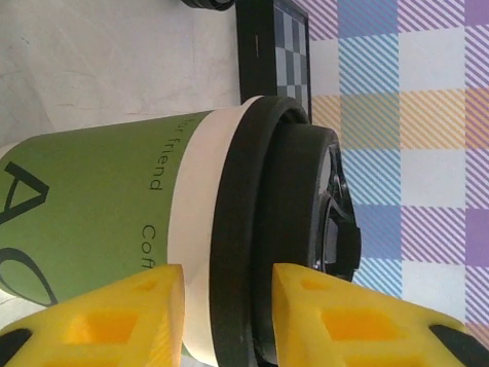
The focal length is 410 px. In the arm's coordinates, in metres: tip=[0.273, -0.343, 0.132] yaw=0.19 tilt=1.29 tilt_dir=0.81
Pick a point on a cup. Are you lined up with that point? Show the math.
Cup: pixel (106, 214)
Spot straight below the gripper: (227, 285)
Error right in the picture ≈ 0.003 m
Error up in the picture ≈ 0.016 m
Picture right, in the arm's axes = (cos(yaw), sin(yaw)) = (cos(0.19), sin(0.19)) = (0.982, 0.189)
Picture up, in the arm's axes = (-sin(yaw), cos(yaw)) = (-0.189, 0.982)
Move = error right × picture right + error up × picture up = 0.003 × (0.982, 0.189) + 0.016 × (-0.189, 0.982) = (0.000, 0.016) m
Goal = tip + move = (0.273, -0.343) + (0.000, 0.016) = (0.273, -0.327) m
Length of the move = √(0.000² + 0.016²) = 0.016 m
Lined up (within 0.02 m)? 0.016 < 0.02, so yes
